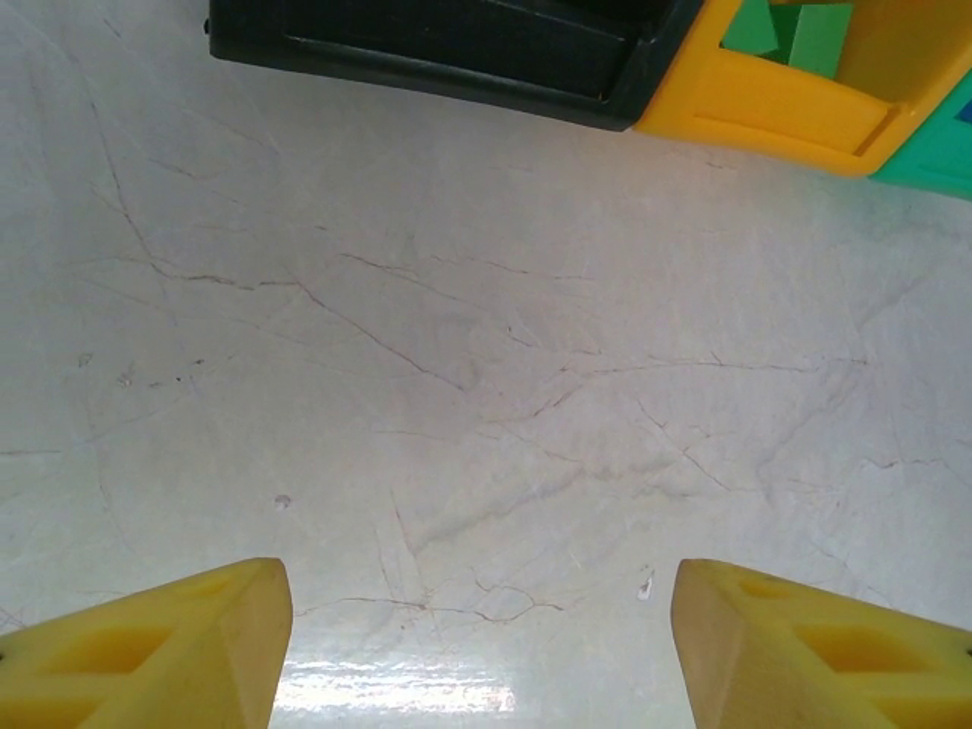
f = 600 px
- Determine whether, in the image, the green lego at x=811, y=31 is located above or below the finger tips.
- above
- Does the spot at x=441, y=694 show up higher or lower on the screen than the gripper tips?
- lower
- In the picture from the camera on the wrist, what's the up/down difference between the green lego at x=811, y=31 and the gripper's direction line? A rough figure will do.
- up 9 cm
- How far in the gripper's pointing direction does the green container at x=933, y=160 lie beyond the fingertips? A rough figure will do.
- 18 cm
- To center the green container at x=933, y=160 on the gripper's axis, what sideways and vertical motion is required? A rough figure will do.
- right 19 cm, up 4 cm
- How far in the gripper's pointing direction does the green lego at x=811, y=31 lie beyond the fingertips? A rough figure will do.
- 18 cm
